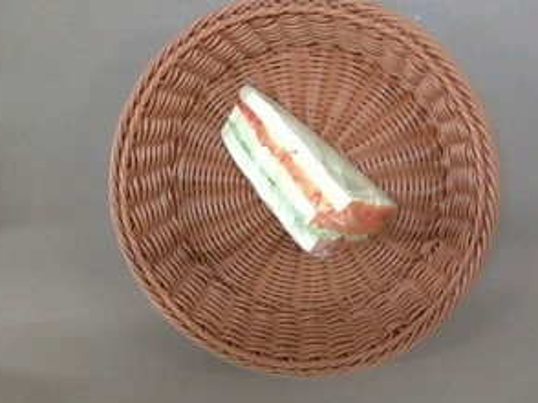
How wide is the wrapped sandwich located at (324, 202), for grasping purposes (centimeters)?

6.2

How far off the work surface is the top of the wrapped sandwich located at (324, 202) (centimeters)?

13.1

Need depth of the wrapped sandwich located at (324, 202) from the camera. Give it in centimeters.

46.4

